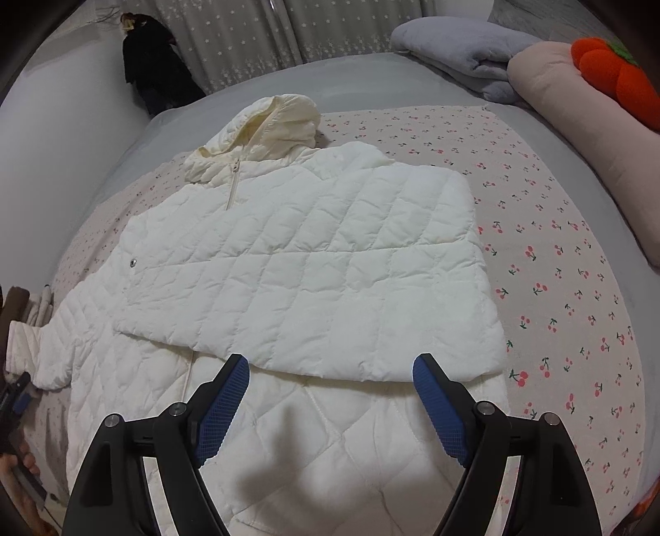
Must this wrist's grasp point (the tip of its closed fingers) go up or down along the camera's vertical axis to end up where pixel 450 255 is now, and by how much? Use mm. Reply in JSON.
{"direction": "up", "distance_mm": 60}

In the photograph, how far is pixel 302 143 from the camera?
316 millimetres

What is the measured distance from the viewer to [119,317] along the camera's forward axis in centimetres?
21.3

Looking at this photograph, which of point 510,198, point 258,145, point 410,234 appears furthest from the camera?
point 258,145

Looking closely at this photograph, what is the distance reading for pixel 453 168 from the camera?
0.278 metres

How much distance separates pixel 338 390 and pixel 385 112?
49.0 centimetres

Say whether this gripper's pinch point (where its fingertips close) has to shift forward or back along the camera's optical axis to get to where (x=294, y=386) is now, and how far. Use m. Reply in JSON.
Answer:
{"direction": "forward", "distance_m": 0.033}

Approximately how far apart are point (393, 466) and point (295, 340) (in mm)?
105

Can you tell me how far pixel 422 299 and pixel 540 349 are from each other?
0.399ft

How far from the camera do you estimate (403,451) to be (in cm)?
12.7

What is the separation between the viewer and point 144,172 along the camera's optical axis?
0.538m

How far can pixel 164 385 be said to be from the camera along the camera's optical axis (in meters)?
0.171

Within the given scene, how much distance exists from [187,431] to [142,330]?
192 millimetres

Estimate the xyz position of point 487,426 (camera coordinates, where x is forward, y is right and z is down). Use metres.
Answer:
(0.060, 0.049, 0.044)

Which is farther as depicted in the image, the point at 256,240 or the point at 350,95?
the point at 350,95

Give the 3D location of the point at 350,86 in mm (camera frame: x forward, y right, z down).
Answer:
(548, 50, -558)

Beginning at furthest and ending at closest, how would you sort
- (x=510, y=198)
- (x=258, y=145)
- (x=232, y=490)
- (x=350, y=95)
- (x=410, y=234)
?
1. (x=350, y=95)
2. (x=258, y=145)
3. (x=510, y=198)
4. (x=410, y=234)
5. (x=232, y=490)

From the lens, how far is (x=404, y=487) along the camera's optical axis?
11.6 centimetres

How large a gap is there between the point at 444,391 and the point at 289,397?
10.9 cm

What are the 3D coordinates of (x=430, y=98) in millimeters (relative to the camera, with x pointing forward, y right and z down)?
(429, 223, -426)

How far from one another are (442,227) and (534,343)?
127 millimetres

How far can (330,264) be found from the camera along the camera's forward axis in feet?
0.629

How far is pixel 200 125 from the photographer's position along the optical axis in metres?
0.633

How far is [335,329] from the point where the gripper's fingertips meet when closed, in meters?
0.036

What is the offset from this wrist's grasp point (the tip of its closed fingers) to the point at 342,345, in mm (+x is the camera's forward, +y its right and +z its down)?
(28, 6, 0)

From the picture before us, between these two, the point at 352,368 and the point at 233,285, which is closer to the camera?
the point at 352,368

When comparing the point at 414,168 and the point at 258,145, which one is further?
the point at 258,145
